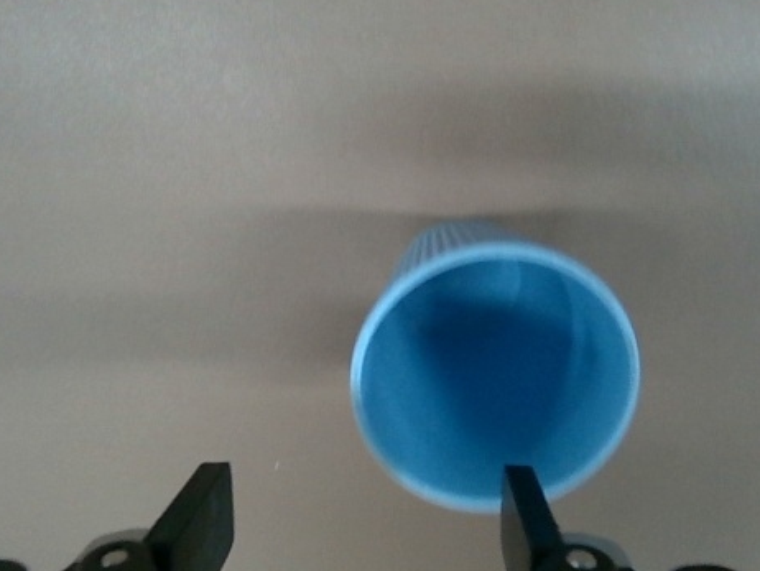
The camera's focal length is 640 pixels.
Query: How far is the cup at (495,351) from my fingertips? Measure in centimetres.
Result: Around 12.9 centimetres, I'd say.
